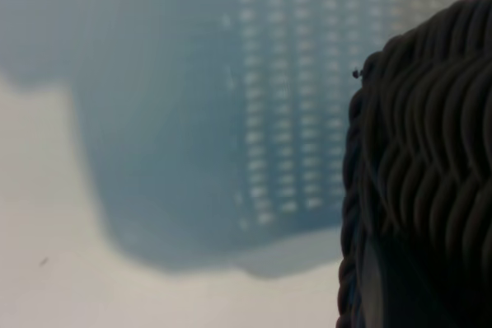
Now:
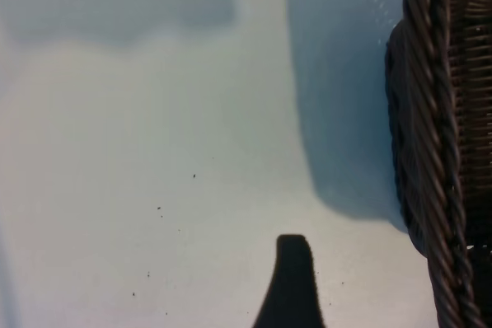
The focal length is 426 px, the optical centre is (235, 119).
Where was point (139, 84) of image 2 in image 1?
[41, 92]
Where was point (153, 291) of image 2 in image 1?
out of view
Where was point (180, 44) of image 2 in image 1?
[108, 43]
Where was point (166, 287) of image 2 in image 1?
out of view
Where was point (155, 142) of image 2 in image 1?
[54, 175]
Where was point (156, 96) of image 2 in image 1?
[65, 111]
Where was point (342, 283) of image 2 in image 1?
out of view
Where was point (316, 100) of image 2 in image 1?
[272, 139]
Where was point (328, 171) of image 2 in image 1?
[274, 224]
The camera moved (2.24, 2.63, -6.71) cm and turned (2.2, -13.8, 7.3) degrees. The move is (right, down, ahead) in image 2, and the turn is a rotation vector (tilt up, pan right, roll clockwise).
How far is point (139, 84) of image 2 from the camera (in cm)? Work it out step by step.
Same point in image 1: (41, 92)
Lens distortion: small
With the camera's turn undone = (41, 92) rotated by (-2.2, 13.8, -7.3) degrees = (154, 127)
Shift in y = 127 - 84 = 43 px
Pixels from centre = 127 - 119 = 8 px
Depth = (focal length · move down - pixels from centre · move ahead) / shift = (426 · 2.63 - 8 · (-6.71)) / 43 = (1120.38 - (-53.68)) / 43 = 1174.06 / 43 = 27.3 cm
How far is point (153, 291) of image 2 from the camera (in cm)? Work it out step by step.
Same point in image 1: out of view, so can't triangulate
Depth by eye ≈ 28.0 cm
